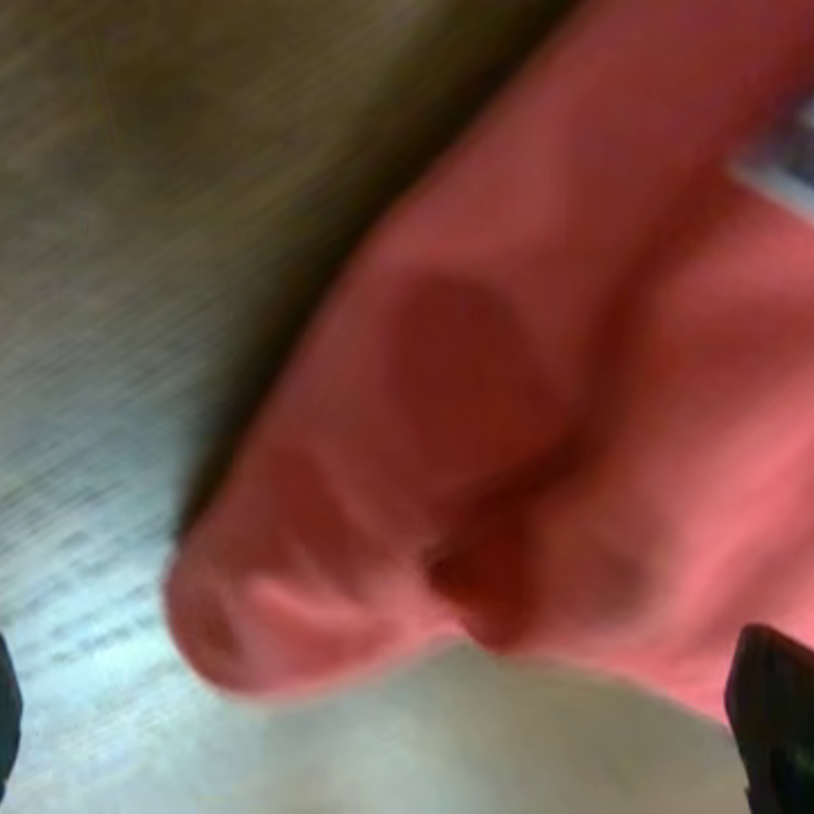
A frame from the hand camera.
- How far do I need to slide sideways to line up with the red fabric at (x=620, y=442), in mm? Format: JSON Use signs: + is right.
- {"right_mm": 45}
- How far should I advance the hand so its fingertips are level with the red fabric, in mm? Format: JSON
- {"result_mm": 46}
